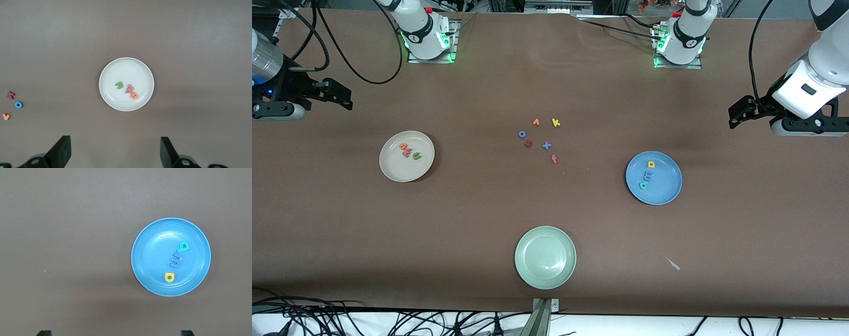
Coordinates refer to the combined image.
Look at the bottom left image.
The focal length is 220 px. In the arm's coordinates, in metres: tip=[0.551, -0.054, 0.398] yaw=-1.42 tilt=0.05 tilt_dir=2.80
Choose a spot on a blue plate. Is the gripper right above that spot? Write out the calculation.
Blue plate: pixel (151, 239)
Going straight down, the gripper lands at: (131, 255)
Offset right in the picture ≈ 0.052 m
Offset up in the picture ≈ 0.040 m
Picture right, in the arm's axes = (cos(yaw), sin(yaw)) = (cos(-1.42), sin(-1.42)) = (0.150, -0.989)
Picture up, in the arm's axes = (-sin(yaw), cos(yaw)) = (0.989, 0.150)
Move = offset right × picture right + offset up × picture up = 0.052 × (0.150, -0.989) + 0.040 × (0.989, 0.150) = (0.047, -0.045) m
New position = tip + move = (0.551, -0.054) + (0.047, -0.045) = (0.598, -0.099) m
Distance to move = √(0.047² + (-0.045)²) = 0.065 m
Lined up (within 0.02 m)? 0.065 ≥ 0.02, so no
